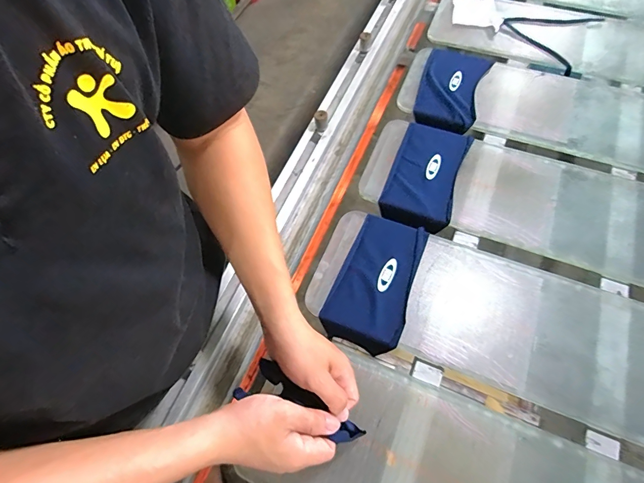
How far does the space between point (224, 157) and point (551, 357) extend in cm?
51.1

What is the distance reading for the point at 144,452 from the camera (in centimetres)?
31.0

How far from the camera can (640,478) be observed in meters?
0.455

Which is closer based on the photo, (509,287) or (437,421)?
(437,421)

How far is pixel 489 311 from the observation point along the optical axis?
55.3 cm

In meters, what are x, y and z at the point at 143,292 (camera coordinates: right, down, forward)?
(-0.140, 0.040, 0.289)

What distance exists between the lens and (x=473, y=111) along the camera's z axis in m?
0.733

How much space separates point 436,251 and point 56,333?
512 mm

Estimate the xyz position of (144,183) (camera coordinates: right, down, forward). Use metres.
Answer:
(-0.122, -0.040, 0.253)

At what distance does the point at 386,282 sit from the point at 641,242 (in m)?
0.419

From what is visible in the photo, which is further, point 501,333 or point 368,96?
point 368,96

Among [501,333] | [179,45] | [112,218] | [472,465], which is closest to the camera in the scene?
[112,218]

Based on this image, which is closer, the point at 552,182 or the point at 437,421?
the point at 437,421

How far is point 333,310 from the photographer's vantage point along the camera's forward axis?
22.02 inches

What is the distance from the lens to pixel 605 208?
0.619m

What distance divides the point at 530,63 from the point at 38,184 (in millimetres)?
940

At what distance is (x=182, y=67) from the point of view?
28.3 cm

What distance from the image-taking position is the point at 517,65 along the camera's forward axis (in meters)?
0.806

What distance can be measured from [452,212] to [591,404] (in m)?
0.331

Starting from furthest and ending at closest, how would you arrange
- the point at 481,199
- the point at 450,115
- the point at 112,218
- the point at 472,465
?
the point at 450,115 → the point at 481,199 → the point at 472,465 → the point at 112,218

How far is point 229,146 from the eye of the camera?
0.367 metres

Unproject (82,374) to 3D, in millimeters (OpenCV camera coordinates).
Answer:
(-174, 97, 268)

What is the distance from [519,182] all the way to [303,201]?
1.277ft
